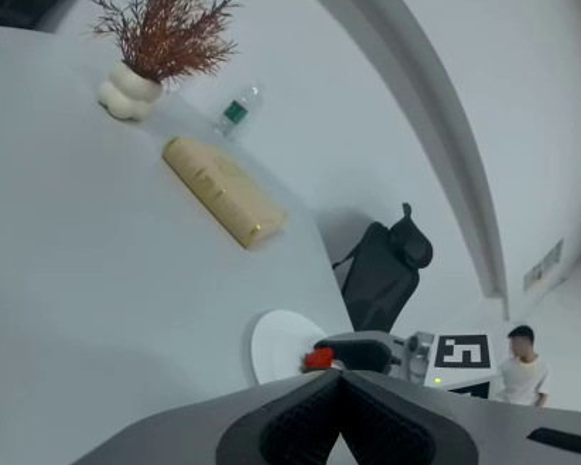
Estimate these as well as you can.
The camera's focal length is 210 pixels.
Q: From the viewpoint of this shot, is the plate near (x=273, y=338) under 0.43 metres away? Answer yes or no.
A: Yes.
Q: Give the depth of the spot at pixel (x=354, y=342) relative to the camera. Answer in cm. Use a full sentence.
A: Along the camera's viewing axis, the spot at pixel (x=354, y=342) is 23.1 centimetres out.
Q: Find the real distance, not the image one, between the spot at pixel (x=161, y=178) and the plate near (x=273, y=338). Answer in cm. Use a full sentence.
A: A straight line from the spot at pixel (x=161, y=178) to the plate near (x=273, y=338) would be 27.4 centimetres long.
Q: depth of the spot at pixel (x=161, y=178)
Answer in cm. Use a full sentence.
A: The camera is separated from the spot at pixel (x=161, y=178) by 30.5 centimetres.
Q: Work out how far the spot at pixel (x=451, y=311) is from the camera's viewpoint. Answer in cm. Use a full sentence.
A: The spot at pixel (x=451, y=311) sits 140.5 centimetres from the camera.
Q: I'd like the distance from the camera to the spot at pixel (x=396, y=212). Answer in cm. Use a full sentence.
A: The spot at pixel (x=396, y=212) sits 95.9 centimetres from the camera.
